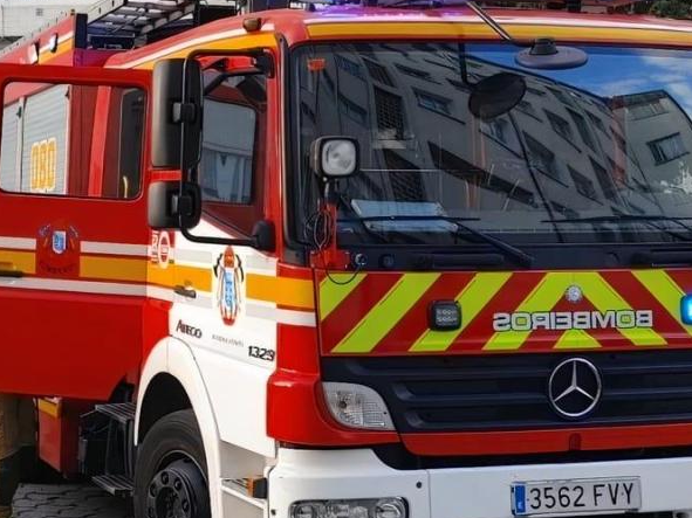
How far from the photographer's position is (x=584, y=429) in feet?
19.6

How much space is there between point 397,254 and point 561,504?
3.67 feet

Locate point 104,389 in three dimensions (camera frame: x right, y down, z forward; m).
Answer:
(-1.18, 0.65, 7.43)

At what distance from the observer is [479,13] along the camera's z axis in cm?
635

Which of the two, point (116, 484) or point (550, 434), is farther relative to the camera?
point (116, 484)

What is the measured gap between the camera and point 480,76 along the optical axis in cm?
614

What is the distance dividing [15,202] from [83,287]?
0.53m

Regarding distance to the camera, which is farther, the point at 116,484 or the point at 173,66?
the point at 116,484

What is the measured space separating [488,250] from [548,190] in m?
0.39

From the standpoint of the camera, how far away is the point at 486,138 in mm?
6049

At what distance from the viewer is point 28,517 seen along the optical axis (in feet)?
28.8

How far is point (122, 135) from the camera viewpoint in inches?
289

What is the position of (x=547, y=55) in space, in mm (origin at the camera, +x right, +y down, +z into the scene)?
(789, -813, 6243)

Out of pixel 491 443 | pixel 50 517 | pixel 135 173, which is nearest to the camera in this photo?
pixel 491 443

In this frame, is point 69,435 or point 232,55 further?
point 69,435

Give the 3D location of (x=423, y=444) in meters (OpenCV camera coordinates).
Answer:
(0.28, 0.69, 5.81)

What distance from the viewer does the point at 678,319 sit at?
242 inches

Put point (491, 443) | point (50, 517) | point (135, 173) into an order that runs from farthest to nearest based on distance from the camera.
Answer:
point (50, 517) > point (135, 173) > point (491, 443)

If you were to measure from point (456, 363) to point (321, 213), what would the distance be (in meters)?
0.75

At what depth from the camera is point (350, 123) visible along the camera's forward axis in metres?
5.97

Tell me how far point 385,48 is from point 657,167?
1175 millimetres

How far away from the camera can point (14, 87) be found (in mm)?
7460

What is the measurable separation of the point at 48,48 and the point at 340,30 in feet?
12.1
